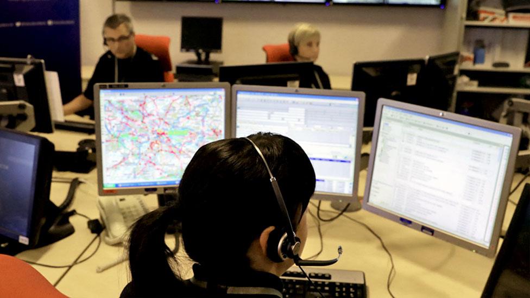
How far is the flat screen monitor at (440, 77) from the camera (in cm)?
239.6
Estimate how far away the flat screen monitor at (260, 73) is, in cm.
211.3
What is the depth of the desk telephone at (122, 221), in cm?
169.5
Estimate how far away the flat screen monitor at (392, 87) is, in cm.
219.9
